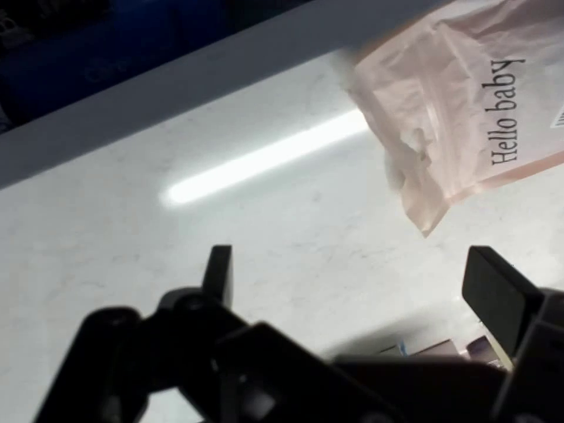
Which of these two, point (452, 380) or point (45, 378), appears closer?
point (452, 380)

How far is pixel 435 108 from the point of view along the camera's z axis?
227 millimetres

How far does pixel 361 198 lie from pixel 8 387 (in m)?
0.303

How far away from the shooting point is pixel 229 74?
189 mm

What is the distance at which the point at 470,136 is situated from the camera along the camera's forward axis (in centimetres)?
25.5

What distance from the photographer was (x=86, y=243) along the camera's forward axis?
227 millimetres

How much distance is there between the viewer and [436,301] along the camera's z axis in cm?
48.0

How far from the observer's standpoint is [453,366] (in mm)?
95

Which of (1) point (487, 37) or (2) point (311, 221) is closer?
(1) point (487, 37)

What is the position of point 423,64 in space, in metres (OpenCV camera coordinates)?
(0.066, -0.069, 0.205)

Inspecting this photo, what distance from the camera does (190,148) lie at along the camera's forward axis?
199 mm

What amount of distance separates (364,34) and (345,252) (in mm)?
175

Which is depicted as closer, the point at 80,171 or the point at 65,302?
the point at 80,171

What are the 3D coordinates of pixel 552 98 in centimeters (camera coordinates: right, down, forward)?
(15.5, -6.5, 25.4)

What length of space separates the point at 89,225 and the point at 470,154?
223mm

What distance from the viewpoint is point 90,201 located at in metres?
0.205

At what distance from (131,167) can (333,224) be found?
0.466 ft

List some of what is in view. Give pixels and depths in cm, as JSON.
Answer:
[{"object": "pack", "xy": [510, 100], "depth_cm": 24.3}]
